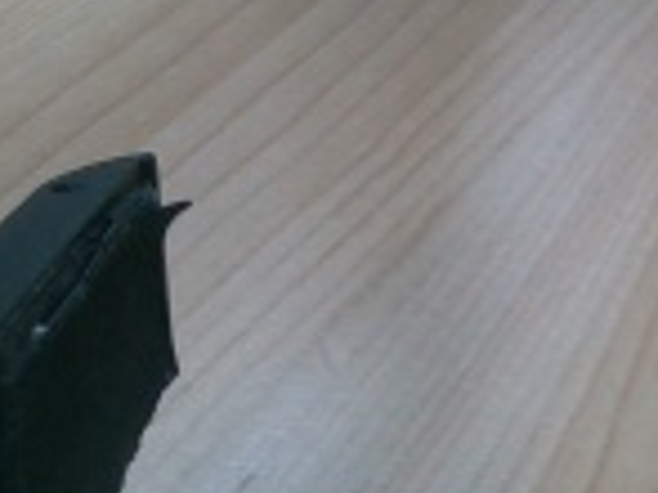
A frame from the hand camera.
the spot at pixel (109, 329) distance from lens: 3.4 in
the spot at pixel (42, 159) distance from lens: 7.4 in
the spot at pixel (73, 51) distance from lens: 7.9 in
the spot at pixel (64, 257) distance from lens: 3.2 in
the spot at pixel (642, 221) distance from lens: 7.3 in
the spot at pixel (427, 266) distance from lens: 7.1 in
